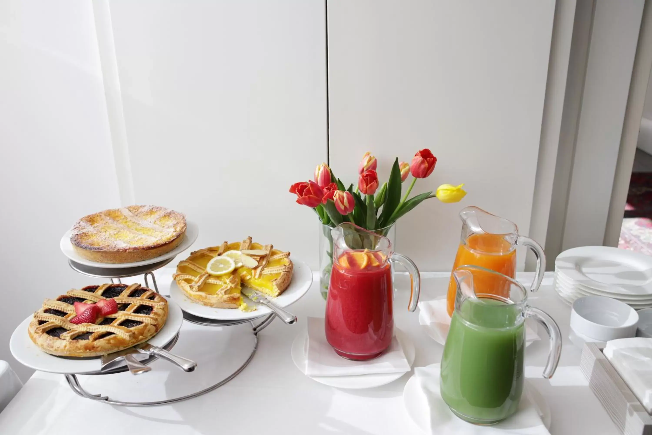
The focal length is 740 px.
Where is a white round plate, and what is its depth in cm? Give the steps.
Pixel: (81, 364)
Endpoints: (15, 358), (180, 328)
Span in the image = sqrt((180 - 15)^2 + (358 - 328)^2) = 168 px
Physical span: about 28.6 cm
Depth = focal length * physical span / span in the image = 740 * 28.6 / 168 = 126.0 cm
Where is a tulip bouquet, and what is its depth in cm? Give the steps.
Pixel: (369, 196)
Endpoints: (298, 203), (463, 184)
Span in the image = sqrt((463 - 298)^2 + (203 - 184)^2) = 166 px
Physical span: about 34.7 cm
Depth = focal length * physical span / span in the image = 740 * 34.7 / 166 = 154.7 cm
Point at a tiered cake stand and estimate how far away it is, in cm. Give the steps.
Pixel: (189, 317)
Endpoints: (68, 263), (251, 355)
Span in the image = sqrt((251 - 68)^2 + (355 - 263)^2) = 205 px
Physical span: about 41.2 cm
Depth = focal length * physical span / span in the image = 740 * 41.2 / 205 = 148.7 cm
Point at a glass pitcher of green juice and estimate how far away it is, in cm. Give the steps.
Pixel: (489, 347)
Endpoints: (481, 424), (497, 272)
Span in the image = sqrt((497 - 481)^2 + (424 - 272)^2) = 153 px
Physical span: about 25.2 cm
Depth = focal length * physical span / span in the image = 740 * 25.2 / 153 = 121.9 cm
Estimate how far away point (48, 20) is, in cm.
174.9
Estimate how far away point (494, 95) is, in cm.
164.9
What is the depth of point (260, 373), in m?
1.419
